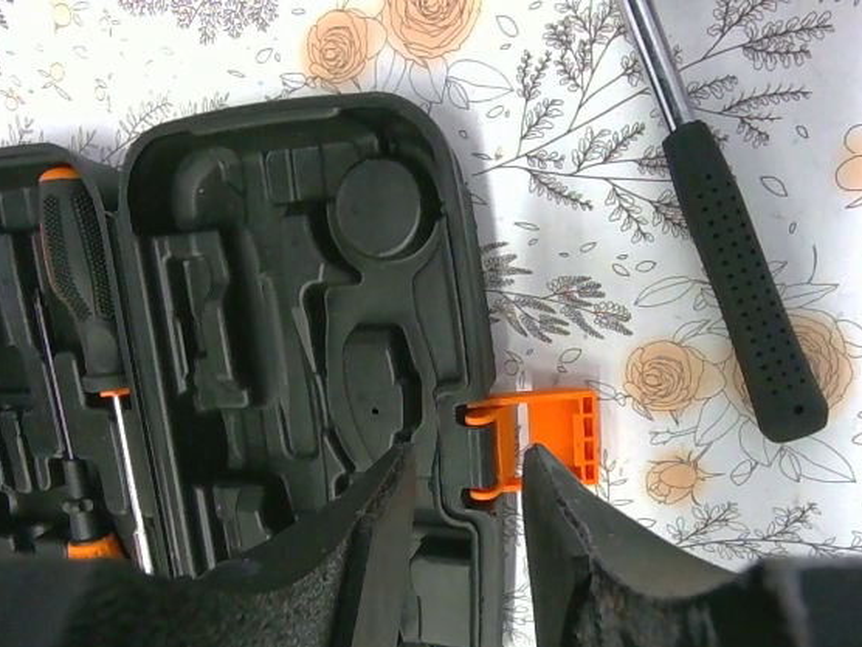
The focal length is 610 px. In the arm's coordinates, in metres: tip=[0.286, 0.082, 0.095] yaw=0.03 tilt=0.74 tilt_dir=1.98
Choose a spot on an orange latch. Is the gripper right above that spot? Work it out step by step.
Orange latch: at (563, 419)
Spot straight below the gripper: (539, 389)
Gap right in the image ~ 0.009 m
Gap up in the image ~ -0.012 m
Image right, in the arm's axes = (cos(yaw), sin(yaw)) = (cos(0.03), sin(0.03)) = (1.000, 0.030)
Image up, in the arm's axes = (-sin(yaw), cos(yaw)) = (-0.030, 1.000)
Move = gap right * image right + gap up * image up = 0.009 * (1.000, 0.030) + (-0.012) * (-0.030, 1.000) = (0.009, -0.012) m
New position = tip + move = (0.286, 0.082) + (0.009, -0.012) = (0.295, 0.070) m
Distance to move = sqrt(0.009**2 + (-0.012)**2) = 0.015 m
Lined up (within 0.02 m)? 0.015 < 0.02, so yes
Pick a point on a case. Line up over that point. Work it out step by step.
Case: at (295, 267)
Spot straight below the gripper: (539, 389)
Gap right in the image ~ -0.094 m
Gap up in the image ~ 0.044 m
Image right, in the arm's axes = (cos(yaw), sin(yaw)) = (cos(0.03), sin(0.03)) = (1.000, 0.030)
Image up, in the arm's axes = (-sin(yaw), cos(yaw)) = (-0.030, 1.000)
Move = gap right * image right + gap up * image up = -0.094 * (1.000, 0.030) + 0.044 * (-0.030, 1.000) = (-0.095, 0.041) m
New position = tip + move = (0.286, 0.082) + (-0.095, 0.041) = (0.191, 0.123) m
Distance to move = sqrt((-0.095)**2 + 0.041**2) = 0.103 m
Lined up to begin with (within 0.02 m)? 0.103 >= 0.02, so no
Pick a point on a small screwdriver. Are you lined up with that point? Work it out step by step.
Small screwdriver: at (73, 244)
Spot straight below the gripper: (539, 389)
Gap right in the image ~ -0.192 m
Gap up in the image ~ 0.054 m
Image right, in the arm's axes = (cos(yaw), sin(yaw)) = (cos(0.03), sin(0.03)) = (1.000, 0.030)
Image up, in the arm's axes = (-sin(yaw), cos(yaw)) = (-0.030, 1.000)
Move = gap right * image right + gap up * image up = -0.192 * (1.000, 0.030) + 0.054 * (-0.030, 1.000) = (-0.194, 0.048) m
New position = tip + move = (0.286, 0.082) + (-0.194, 0.048) = (0.092, 0.130) m
Distance to move = sqrt((-0.194)**2 + 0.048**2) = 0.200 m
Lined up (within 0.02 m)? 0.200 >= 0.02, so no
